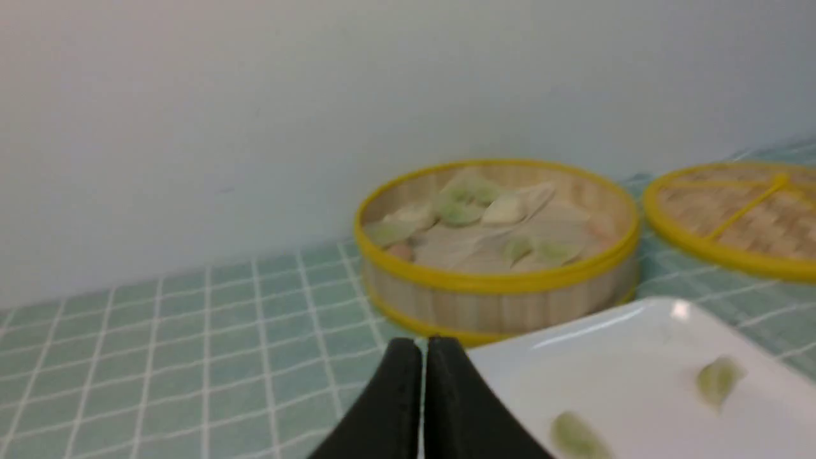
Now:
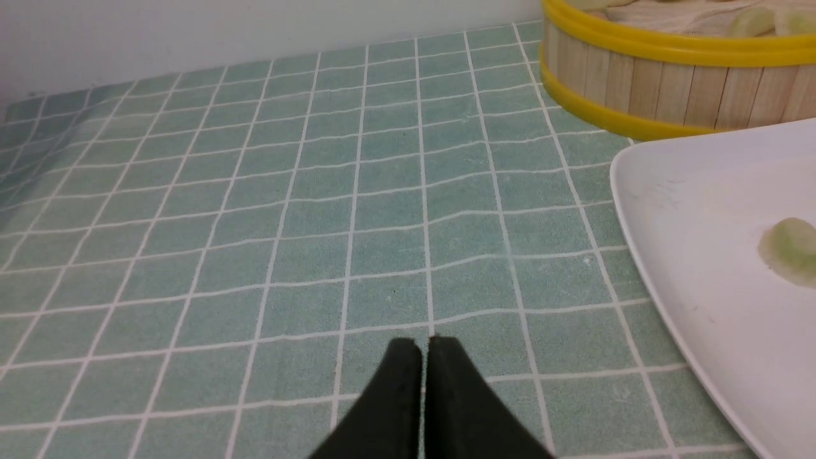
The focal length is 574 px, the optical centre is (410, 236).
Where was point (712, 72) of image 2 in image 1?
[489, 299]
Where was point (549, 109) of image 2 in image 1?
[376, 322]
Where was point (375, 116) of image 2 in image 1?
[219, 341]
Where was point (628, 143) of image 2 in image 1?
hidden
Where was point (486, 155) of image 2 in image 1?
[325, 372]
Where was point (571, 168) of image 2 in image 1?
hidden
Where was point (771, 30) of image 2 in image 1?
[530, 251]
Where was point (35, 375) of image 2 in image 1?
out of view
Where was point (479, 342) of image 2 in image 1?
out of view
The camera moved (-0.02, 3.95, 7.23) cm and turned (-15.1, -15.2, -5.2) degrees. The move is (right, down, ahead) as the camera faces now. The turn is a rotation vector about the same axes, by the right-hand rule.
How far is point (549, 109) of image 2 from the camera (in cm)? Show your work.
Same point in image 1: (376, 322)
Lens distortion: small
With the camera's turn undone = (376, 322) rotated by (15.1, 15.2, 5.2) degrees = (530, 173)
Disparity in y = 173 - 109 = 64 px
Pixels from centre = 173 - 236 = -63 px
Depth = (focal length * move down - pixels from centre * move ahead) / disparity = (574 * 3.95 - (-63) * 7.23) / 64 = (2267.3 - (-455.49)) / 64 = 2722.79 / 64 = 42.5 cm
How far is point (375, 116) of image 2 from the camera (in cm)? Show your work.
Same point in image 1: (219, 341)
Lens distortion: small
With the camera's turn undone = (219, 341) rotated by (15.1, 15.2, 5.2) degrees = (378, 176)
Disparity in y = 176 - 116 = 60 px
Pixels from centre = 176 - 236 = -60 px
Depth = (focal length * move down - pixels from centre * move ahead) / disparity = (574 * 3.95 - (-60) * 7.23) / 60 = (2267.3 - (-433.8)) / 60 = 2701.1 / 60 = 45.0 cm
